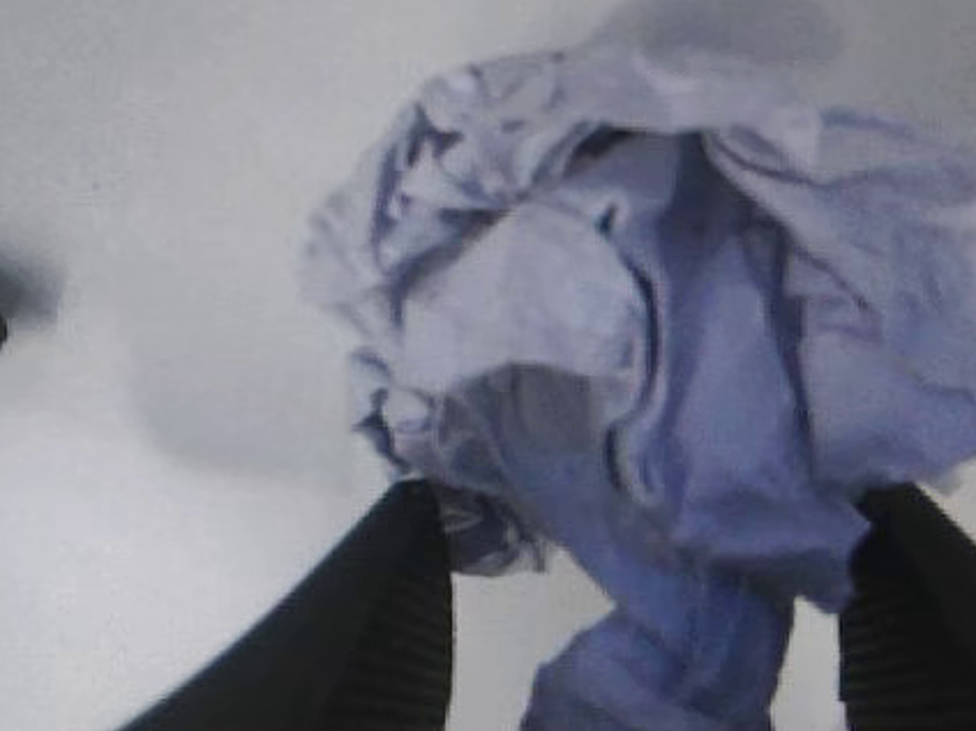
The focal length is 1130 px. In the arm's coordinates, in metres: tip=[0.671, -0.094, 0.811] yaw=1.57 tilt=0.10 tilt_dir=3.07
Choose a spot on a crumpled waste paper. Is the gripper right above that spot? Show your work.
Crumpled waste paper: pixel (693, 321)
Going straight down, the gripper lands at: (640, 512)
Error right in the picture ~ 0.004 m
Error up in the picture ~ 0.029 m
Picture right, in the arm's axes = (cos(yaw), sin(yaw)) = (cos(1.57), sin(1.57)) = (0.001, 1.000)
Picture up, in the arm's axes = (-sin(yaw), cos(yaw)) = (-1.000, 0.001)
Move = error right * picture right + error up * picture up = 0.004 * (0.001, 1.000) + 0.029 * (-1.000, 0.001) = (-0.029, 0.004) m
New position = tip + move = (0.671, -0.094) + (-0.029, 0.004) = (0.642, -0.090) m
Distance to move = sqrt((-0.029)**2 + 0.004**2) = 0.029 m
Lined up (within 0.02 m)? 0.029 >= 0.02, so no
